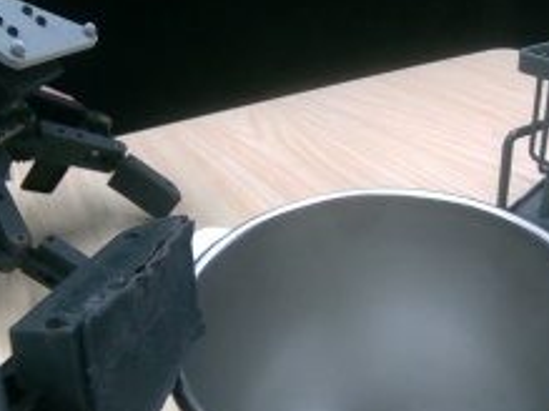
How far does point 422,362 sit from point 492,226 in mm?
48

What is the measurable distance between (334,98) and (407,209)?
1.227 feet

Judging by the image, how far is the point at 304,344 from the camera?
0.155 meters

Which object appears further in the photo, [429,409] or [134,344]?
[429,409]

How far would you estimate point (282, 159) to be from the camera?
1.324ft

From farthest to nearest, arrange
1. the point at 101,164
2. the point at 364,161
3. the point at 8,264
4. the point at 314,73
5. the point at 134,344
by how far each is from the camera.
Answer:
the point at 314,73 → the point at 364,161 → the point at 101,164 → the point at 8,264 → the point at 134,344

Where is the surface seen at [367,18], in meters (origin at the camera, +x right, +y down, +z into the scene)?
(0.212, -0.424, 1.220)

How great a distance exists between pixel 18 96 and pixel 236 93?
0.890 meters

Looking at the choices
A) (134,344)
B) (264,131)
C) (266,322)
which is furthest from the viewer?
(264,131)

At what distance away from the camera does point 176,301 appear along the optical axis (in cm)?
8.9

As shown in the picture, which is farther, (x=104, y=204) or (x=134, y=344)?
(x=104, y=204)

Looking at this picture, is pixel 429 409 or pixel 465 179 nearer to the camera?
pixel 429 409

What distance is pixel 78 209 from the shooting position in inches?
14.44

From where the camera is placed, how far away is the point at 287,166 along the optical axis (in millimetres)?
392

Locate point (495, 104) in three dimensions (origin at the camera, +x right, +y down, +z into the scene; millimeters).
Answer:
(196, -91, 462)

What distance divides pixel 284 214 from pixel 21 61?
161 mm

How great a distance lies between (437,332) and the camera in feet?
0.492

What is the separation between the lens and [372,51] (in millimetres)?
1262

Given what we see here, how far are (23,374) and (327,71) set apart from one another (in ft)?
3.970

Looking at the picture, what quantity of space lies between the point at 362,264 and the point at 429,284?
0.78 inches

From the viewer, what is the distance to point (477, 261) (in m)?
0.137

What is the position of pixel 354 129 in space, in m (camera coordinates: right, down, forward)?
(0.066, -0.062, 0.440)

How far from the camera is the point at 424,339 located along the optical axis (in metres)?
0.152
